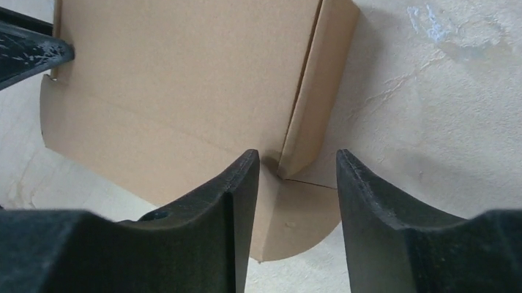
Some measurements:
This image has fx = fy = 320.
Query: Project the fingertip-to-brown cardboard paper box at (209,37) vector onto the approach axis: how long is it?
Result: 5.2 cm.
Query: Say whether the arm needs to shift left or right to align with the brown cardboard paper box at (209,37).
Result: Left.
